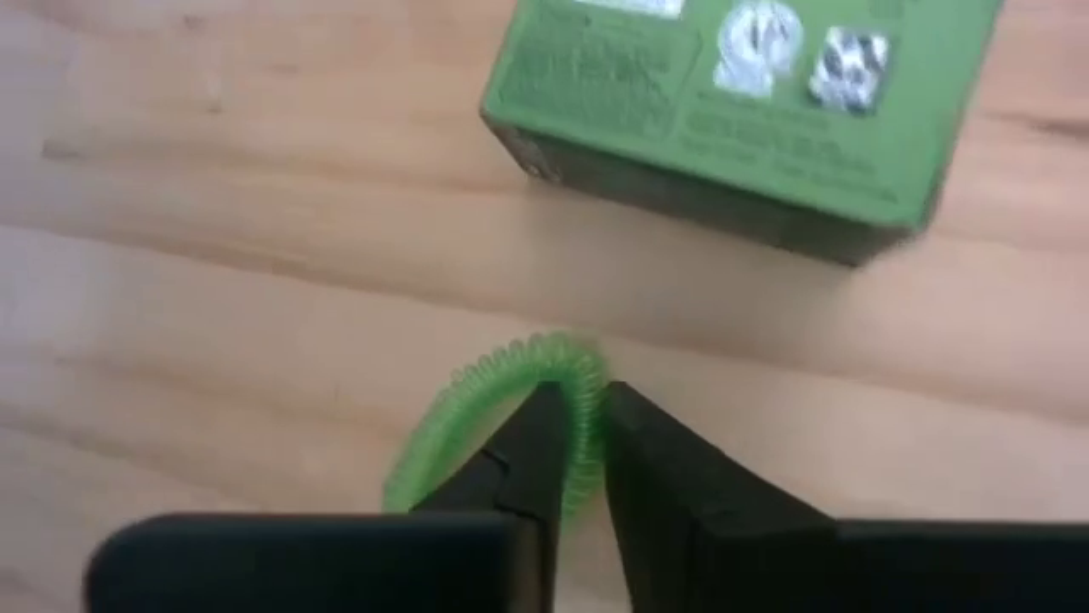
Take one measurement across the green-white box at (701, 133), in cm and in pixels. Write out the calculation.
Real size ~ 6.9 cm
Edges: (492, 133), (957, 133)
Size in pixels = 957 - 492 = 465 px
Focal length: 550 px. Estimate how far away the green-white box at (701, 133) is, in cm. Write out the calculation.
Distance from the camera = focal length * real size / size in pixels = 550 * 6.9 / 465 = 8.2 cm
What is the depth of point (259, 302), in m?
0.131
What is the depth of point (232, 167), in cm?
13.8
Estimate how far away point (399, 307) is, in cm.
12.2
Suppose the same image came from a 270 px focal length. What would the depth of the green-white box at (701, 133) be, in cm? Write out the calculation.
Distance from the camera = focal length * real size / size in pixels = 270 * 6.9 / 465 = 4.0 cm
